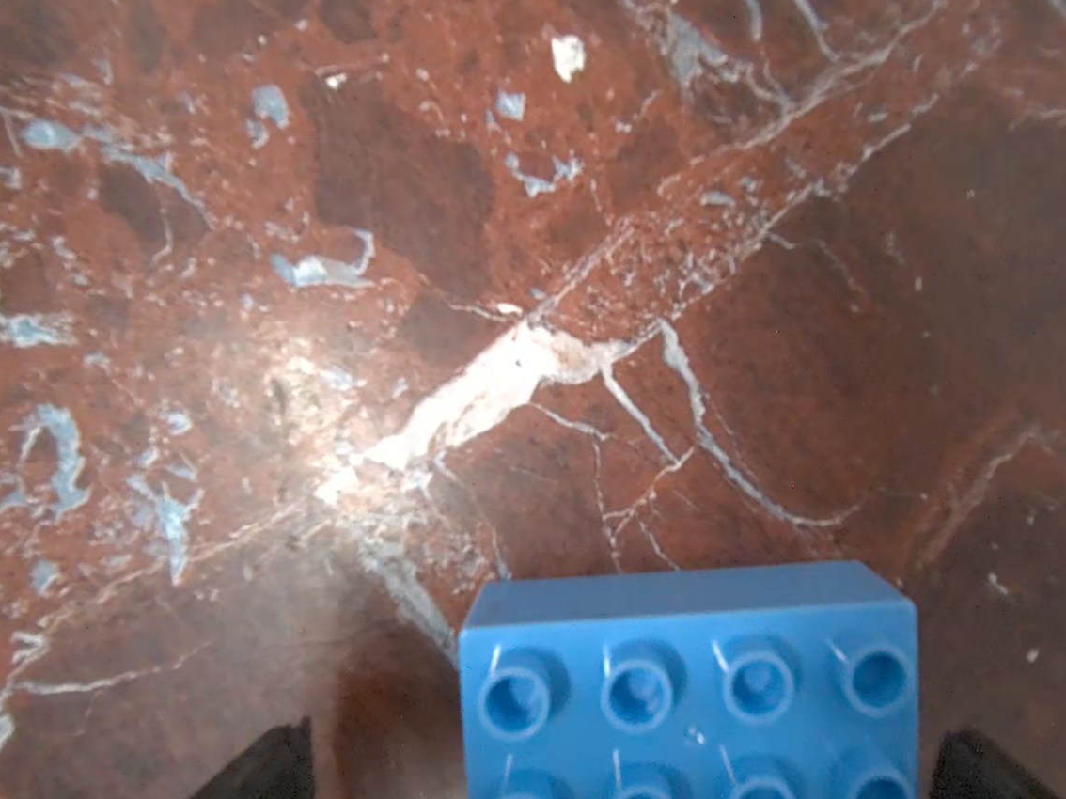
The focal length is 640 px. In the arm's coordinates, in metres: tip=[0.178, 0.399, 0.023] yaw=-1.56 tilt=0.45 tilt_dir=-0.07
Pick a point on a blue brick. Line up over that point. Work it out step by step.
Blue brick: pixel (690, 710)
Spot straight below the gripper: (619, 757)
Error right in the picture ≈ 0.010 m
Error up in the picture ≈ 0.010 m
Picture right, in the arm's axes = (cos(yaw), sin(yaw)) = (cos(-1.56), sin(-1.56)) = (0.011, -1.000)
Picture up, in the arm's axes = (-sin(yaw), cos(yaw)) = (1.000, 0.011)
Move = error right × picture right + error up × picture up = 0.010 × (0.011, -1.000) + 0.010 × (1.000, 0.011) = (0.010, -0.010) m
New position = tip + move = (0.178, 0.399) + (0.010, -0.010) = (0.188, 0.389) m
Length of the move = √(0.010² + (-0.010)²) = 0.014 m
Lined up before the move (within 0.02 m)? 0.014 < 0.02, so yes
